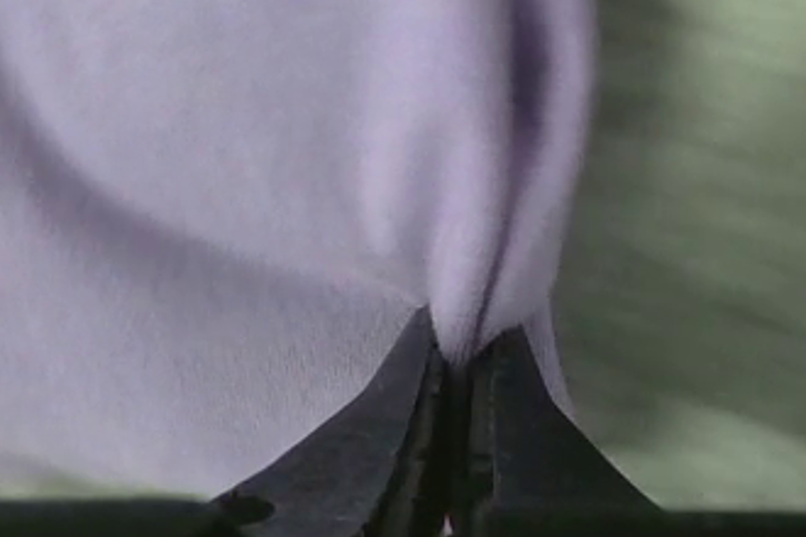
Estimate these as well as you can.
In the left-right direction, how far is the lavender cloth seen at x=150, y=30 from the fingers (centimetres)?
left 5.0 centimetres
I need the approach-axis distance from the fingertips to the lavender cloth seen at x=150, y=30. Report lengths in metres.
0.036 metres
